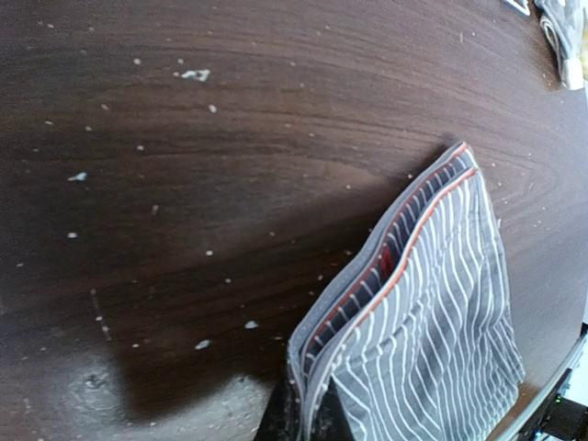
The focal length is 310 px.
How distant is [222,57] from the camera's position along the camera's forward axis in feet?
0.309

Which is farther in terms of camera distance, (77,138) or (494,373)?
(494,373)

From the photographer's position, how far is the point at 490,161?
0.169 metres

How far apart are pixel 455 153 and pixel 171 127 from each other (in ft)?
0.438

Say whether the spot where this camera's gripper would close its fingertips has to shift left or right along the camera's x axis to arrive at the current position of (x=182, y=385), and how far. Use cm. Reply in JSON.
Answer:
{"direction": "left", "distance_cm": 4.4}

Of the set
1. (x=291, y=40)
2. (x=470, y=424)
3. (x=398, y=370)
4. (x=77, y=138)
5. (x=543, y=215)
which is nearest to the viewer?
(x=77, y=138)

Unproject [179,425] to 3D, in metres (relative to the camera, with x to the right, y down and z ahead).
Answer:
(-0.047, 0.076, 0.096)

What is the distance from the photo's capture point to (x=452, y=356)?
155 millimetres

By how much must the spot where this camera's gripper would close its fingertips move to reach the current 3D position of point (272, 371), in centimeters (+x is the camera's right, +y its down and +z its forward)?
(-1.3, 0.3, 1.9)

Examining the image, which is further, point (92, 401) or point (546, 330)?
point (546, 330)

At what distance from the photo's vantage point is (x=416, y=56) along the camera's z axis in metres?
0.135

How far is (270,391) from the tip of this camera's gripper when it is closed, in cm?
2.7

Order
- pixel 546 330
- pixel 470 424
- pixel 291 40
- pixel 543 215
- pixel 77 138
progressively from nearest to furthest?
pixel 77 138 < pixel 291 40 < pixel 470 424 < pixel 543 215 < pixel 546 330

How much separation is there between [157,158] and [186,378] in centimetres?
7.7

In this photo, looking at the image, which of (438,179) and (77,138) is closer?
(77,138)

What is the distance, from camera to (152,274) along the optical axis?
9.0 cm

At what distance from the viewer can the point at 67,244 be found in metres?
0.077

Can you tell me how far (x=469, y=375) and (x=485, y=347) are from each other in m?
0.022

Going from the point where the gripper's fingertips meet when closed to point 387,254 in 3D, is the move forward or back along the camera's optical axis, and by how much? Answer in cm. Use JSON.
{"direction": "forward", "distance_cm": 2.6}

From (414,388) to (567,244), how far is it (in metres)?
0.286

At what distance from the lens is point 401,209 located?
0.416 ft

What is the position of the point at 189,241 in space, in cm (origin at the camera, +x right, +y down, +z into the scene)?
(-3.7, 0.4, 9.5)

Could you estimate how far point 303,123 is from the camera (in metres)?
0.110

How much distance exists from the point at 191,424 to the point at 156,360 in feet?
0.105

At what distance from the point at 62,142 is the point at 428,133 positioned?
0.506ft

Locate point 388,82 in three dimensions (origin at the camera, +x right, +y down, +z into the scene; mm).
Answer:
(39, -67, 127)

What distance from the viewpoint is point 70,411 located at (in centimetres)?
7.7
